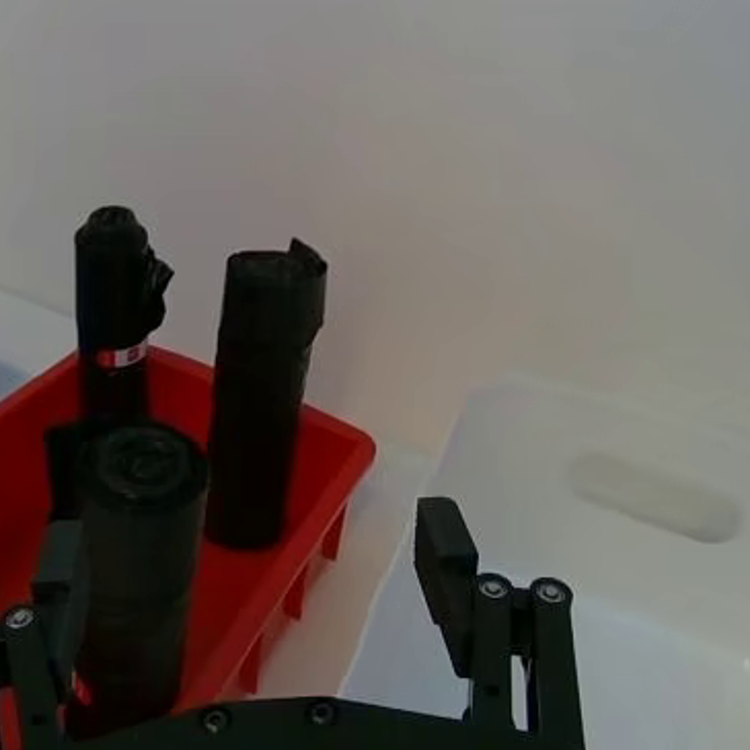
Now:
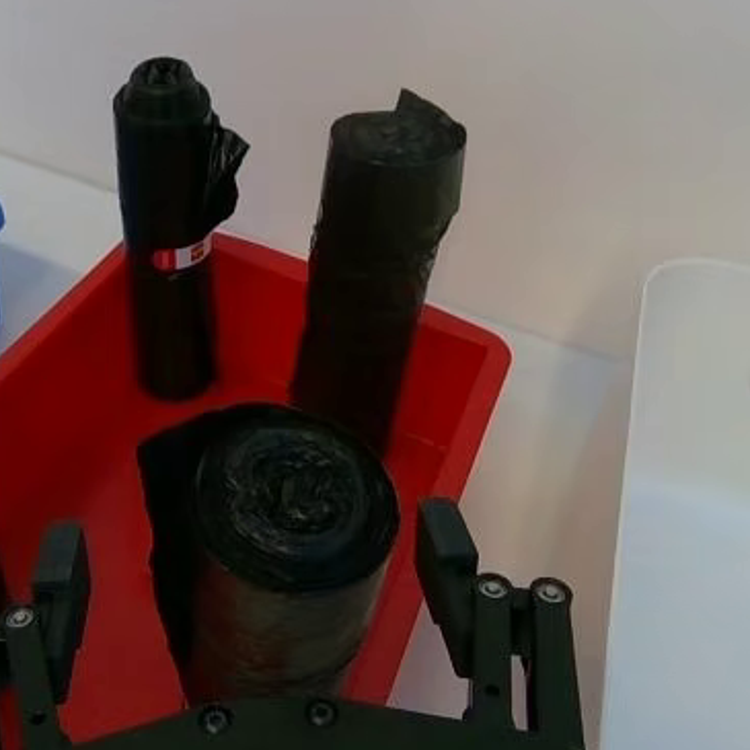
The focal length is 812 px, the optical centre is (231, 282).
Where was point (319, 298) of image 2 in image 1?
[221, 394]
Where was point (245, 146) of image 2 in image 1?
[170, 273]
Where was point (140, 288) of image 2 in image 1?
[87, 384]
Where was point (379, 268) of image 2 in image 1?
[261, 365]
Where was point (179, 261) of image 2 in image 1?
[118, 361]
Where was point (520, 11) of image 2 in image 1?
[394, 187]
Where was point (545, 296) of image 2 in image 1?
[430, 418]
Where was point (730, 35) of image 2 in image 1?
[542, 211]
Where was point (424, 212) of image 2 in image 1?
[292, 322]
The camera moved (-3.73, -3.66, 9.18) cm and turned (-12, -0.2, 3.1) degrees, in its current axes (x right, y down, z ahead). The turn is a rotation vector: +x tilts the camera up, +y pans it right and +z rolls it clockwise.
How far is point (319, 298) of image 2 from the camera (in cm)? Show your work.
In image 1: (221, 394)
Lens distortion: small
With the camera's turn undone = (221, 394) rotated by (12, 0.2, -3.1) degrees = (225, 224)
Shift in x = 225 - 319 = -94 px
Pixels from centre = 225 - 231 = -6 px
Depth = (focal length × move right - pixels from centre × move ahead) / shift = (812 × (-3.73) - (-6) × 9.18) / (-94) = (-3028.76 - (-55.08)) / (-94) = -2973.68 / (-94) = 31.6 cm
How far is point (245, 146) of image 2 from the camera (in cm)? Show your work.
In image 1: (170, 273)
Lens distortion: small
With the camera's turn undone = (170, 273) rotated by (12, 0.2, -3.1) degrees = (166, 103)
Shift in x = 166 - 245 = -79 px
Pixels from centre = 166 - 231 = -65 px
Depth = (focal length × move right - pixels from centre × move ahead) / shift = (812 × (-3.73) - (-65) × 9.18) / (-79) = (-3028.76 - (-596.7)) / (-79) = -2432.06 / (-79) = 30.8 cm
